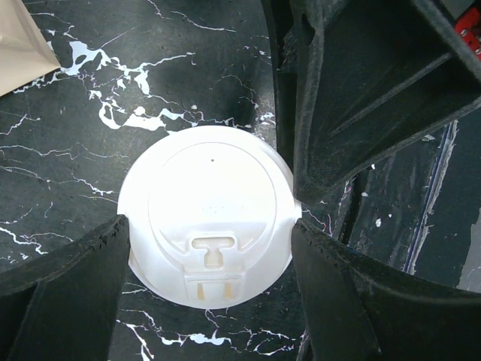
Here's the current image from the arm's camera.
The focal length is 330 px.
The white lid is located 0.7 centimeters from the end effector's fingertips.
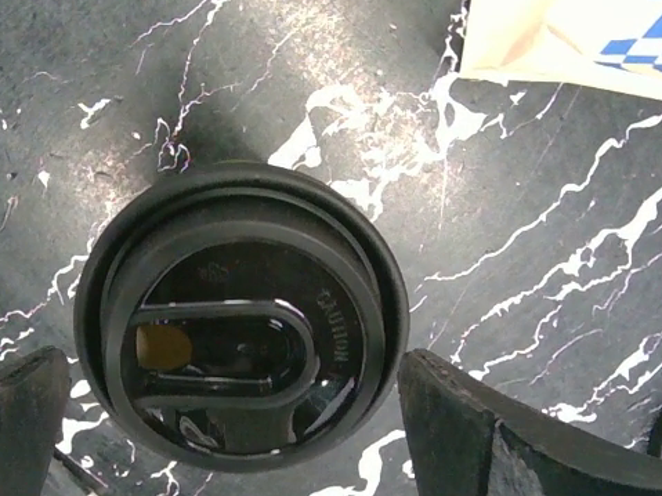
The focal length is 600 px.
The black lid at x=241, y=293 is located 1.7 centimeters from the end effector's fingertips.
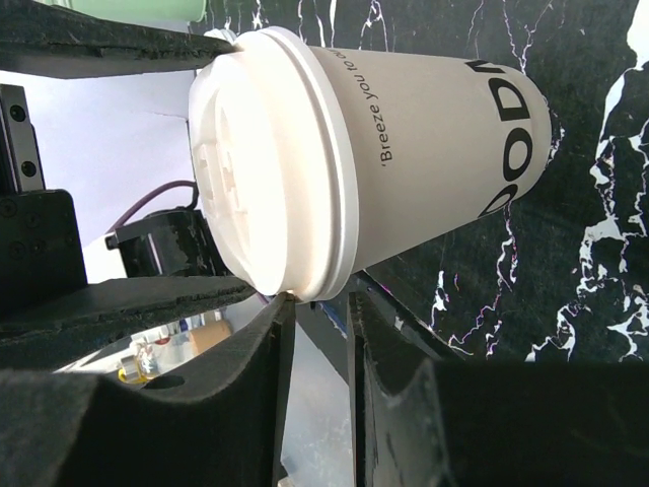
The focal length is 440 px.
The white cup at x=364, y=147 is located 5.7 centimeters from the end effector's fingertips.
